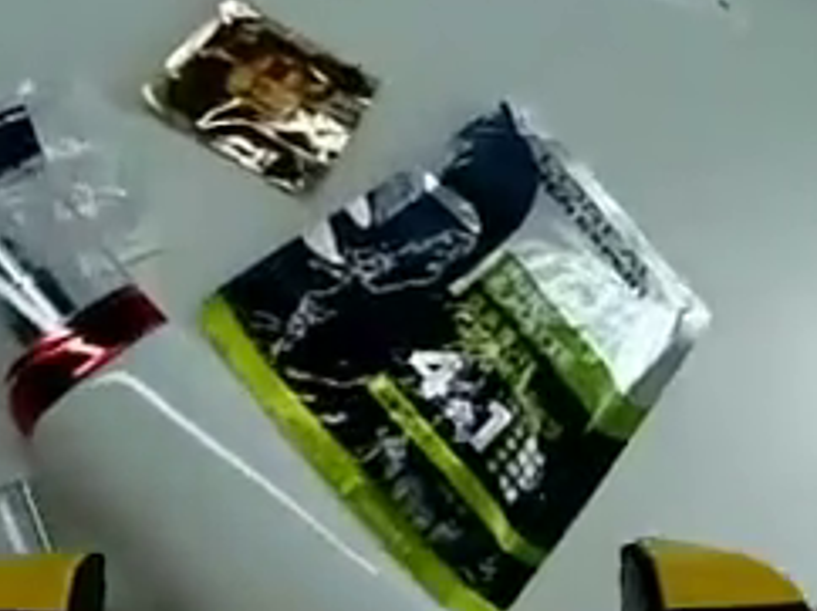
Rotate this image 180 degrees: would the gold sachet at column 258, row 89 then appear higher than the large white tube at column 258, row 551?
No.
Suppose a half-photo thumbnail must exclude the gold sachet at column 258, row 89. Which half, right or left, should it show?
Right.
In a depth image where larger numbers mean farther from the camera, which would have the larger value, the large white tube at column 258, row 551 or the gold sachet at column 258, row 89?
The gold sachet.
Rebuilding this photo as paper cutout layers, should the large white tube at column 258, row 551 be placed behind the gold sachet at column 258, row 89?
No.
